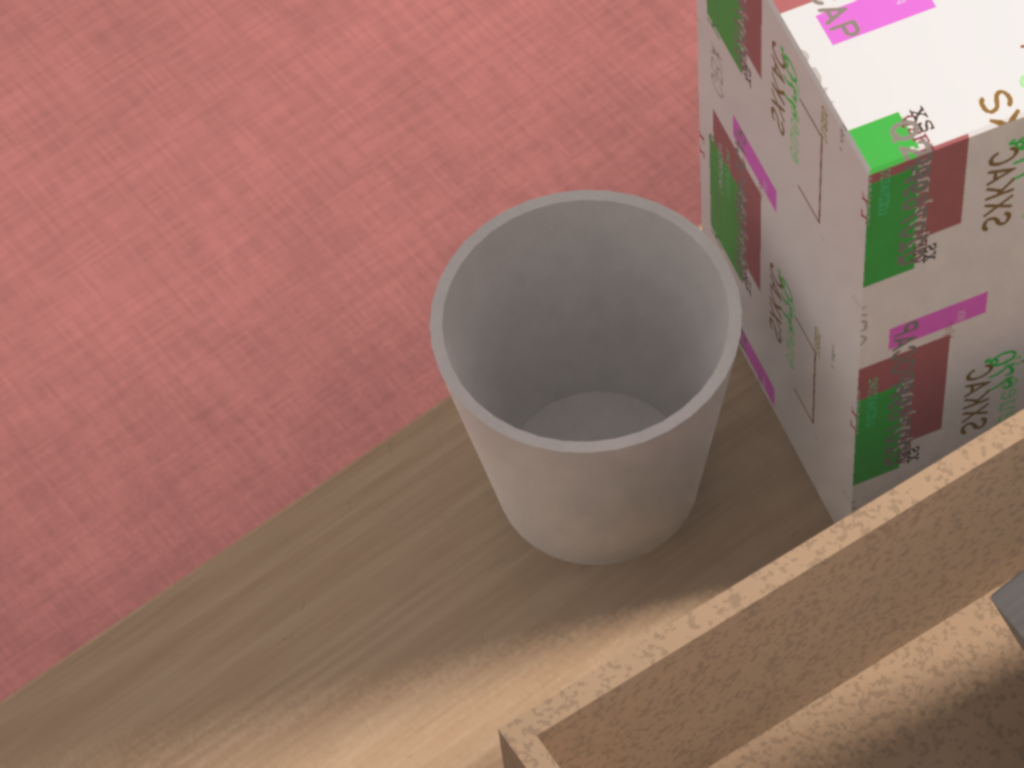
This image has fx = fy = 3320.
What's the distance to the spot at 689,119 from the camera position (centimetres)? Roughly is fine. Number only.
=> 205
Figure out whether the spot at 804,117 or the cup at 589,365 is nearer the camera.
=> spot at 804,117
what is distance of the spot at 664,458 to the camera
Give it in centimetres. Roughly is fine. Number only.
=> 80
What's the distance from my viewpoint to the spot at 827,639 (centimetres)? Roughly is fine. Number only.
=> 80
